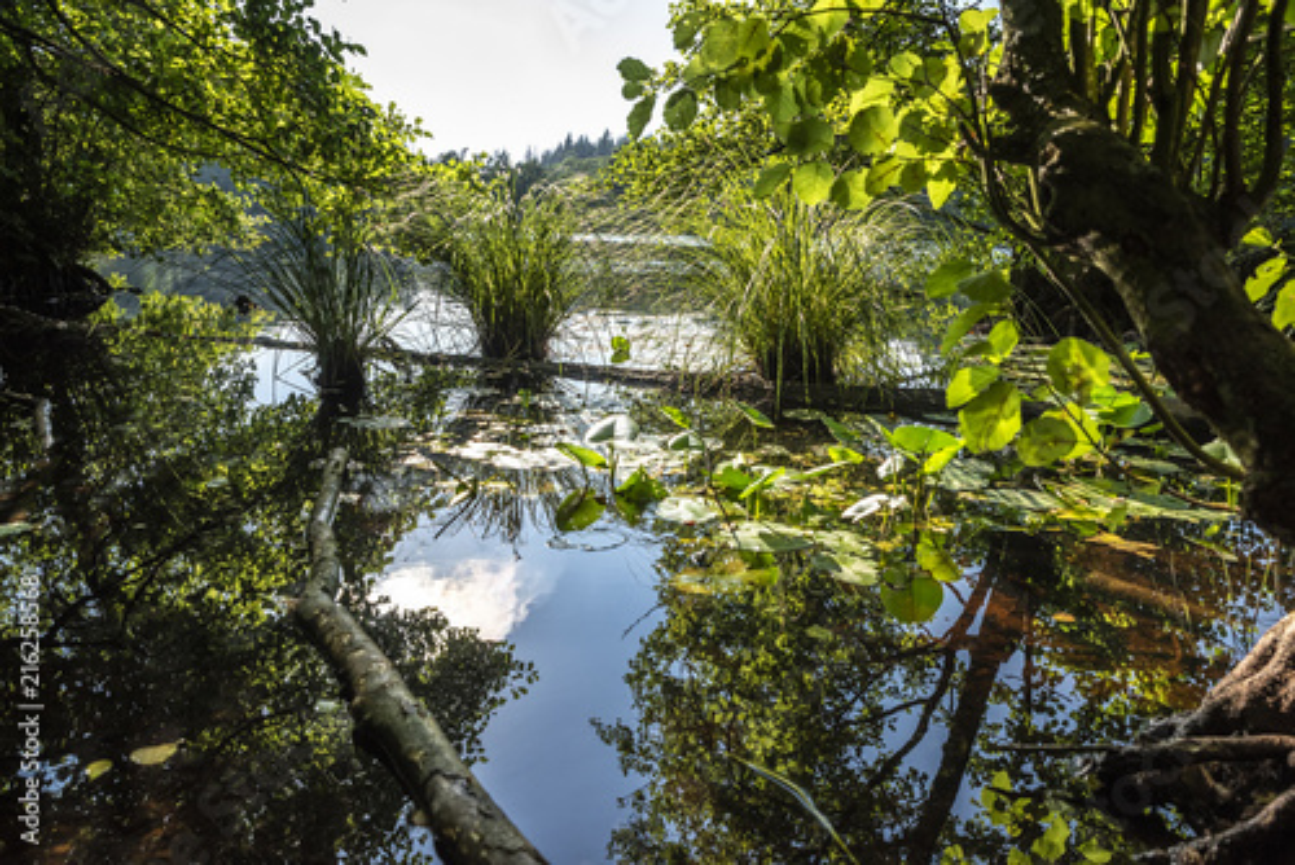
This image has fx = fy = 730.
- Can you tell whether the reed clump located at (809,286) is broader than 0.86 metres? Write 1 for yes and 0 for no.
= 1
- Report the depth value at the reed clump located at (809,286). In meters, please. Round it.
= 4.6
